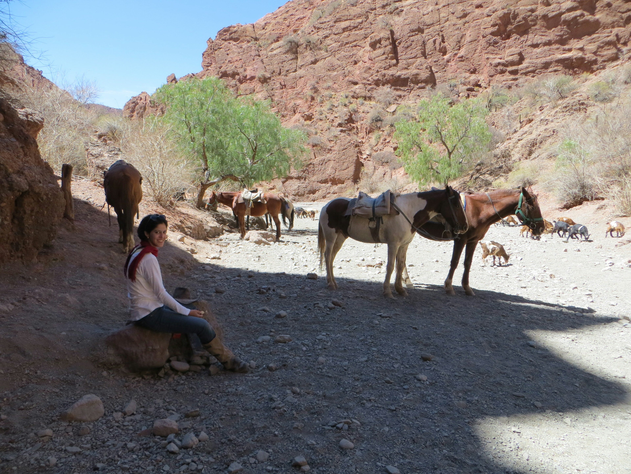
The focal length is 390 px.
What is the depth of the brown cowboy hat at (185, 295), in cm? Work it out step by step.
Opposite edges: (174, 299), (197, 299)
Physical span ~ 23.3 cm
Span in pixels = 197 - 174 = 23 px
Distance = focal length * physical span / span in pixels = 390 * 23.3 / 23 = 395.1 cm
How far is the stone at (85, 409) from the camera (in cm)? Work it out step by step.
Opposite edges: (63, 420), (96, 395)
Physical span ~ 29.5 cm
Span in pixels = sqrt((96 - 63)**2 + (420 - 395)**2) = 41 px
Distance = focal length * physical span / span in pixels = 390 * 29.5 / 41 = 280.6 cm
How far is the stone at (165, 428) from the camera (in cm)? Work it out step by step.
Opposite edges: (152, 428), (178, 428)
Physical span ~ 18.3 cm
Span in pixels = 178 - 152 = 26 px
Distance = focal length * physical span / span in pixels = 390 * 18.3 / 26 = 274.5 cm
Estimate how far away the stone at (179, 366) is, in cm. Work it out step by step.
Opposite edges: (169, 365), (189, 368)
Physical span ~ 18.4 cm
Span in pixels = sqrt((189 - 169)**2 + (368 - 365)**2) = 20 px
Distance = focal length * physical span / span in pixels = 390 * 18.4 / 20 = 358.8 cm
